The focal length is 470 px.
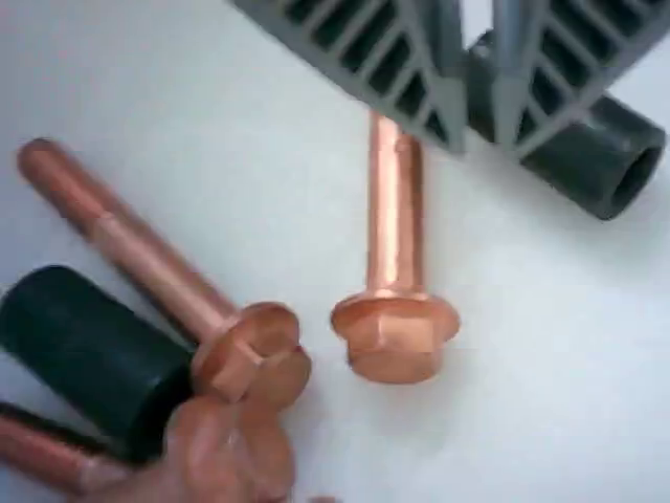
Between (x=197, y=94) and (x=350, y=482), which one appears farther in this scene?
(x=350, y=482)

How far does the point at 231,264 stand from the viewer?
0.604 ft

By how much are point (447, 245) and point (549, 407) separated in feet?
0.317

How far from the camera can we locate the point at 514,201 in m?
0.175

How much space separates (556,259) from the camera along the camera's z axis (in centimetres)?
18.5

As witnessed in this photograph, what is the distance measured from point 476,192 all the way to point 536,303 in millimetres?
56

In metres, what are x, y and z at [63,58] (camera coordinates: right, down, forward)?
(-0.088, -0.063, 0.161)

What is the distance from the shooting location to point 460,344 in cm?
20.0

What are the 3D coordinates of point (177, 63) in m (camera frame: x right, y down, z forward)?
(-0.049, -0.061, 0.159)

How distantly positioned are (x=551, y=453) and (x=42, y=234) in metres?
0.244

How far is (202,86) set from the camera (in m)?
0.162

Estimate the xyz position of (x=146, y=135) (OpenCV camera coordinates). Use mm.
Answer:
(-63, -39, 171)

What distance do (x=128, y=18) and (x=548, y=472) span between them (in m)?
0.263

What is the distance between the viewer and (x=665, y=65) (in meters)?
0.162

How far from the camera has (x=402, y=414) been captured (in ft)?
0.703

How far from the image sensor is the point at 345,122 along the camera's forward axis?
0.543 ft

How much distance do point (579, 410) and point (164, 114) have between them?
21.5 centimetres

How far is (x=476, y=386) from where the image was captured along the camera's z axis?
0.209 m
